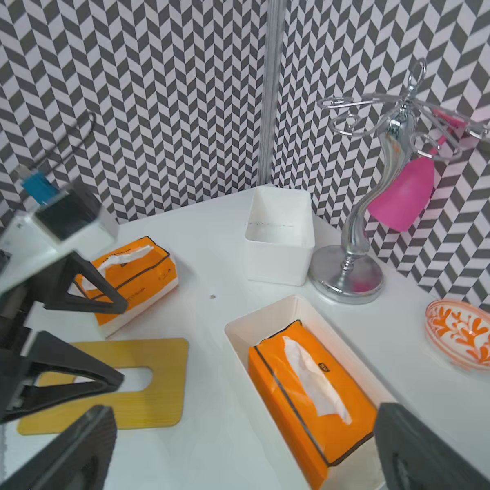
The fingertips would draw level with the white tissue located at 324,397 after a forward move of 14.4 cm.
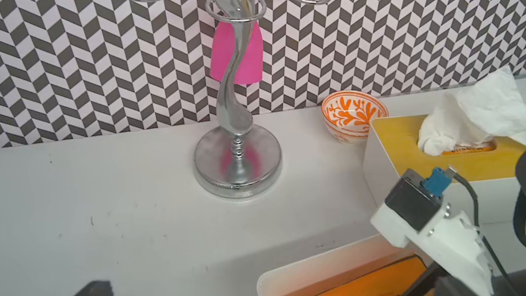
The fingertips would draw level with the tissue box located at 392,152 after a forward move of 30.8 cm.
